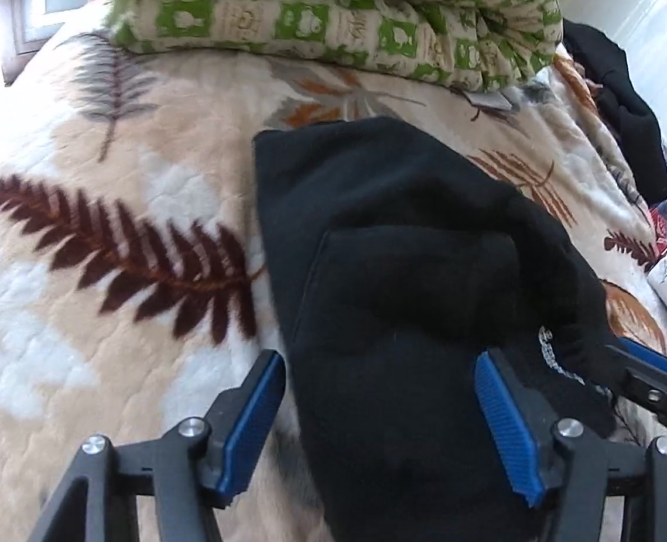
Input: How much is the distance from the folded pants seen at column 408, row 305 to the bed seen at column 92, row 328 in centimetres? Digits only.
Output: 14.1
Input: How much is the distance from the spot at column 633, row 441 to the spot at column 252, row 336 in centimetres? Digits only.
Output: 29.8
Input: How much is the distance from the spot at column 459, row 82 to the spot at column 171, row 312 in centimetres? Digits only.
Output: 35.3
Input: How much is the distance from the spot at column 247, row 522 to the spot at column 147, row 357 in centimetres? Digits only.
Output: 8.3
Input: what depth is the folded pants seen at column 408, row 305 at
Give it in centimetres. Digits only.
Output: 12.3
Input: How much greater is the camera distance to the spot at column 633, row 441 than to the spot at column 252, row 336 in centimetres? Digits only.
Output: 2.8
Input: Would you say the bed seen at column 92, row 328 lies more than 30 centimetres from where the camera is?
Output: No.
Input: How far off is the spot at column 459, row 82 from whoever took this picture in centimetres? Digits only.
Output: 33.3
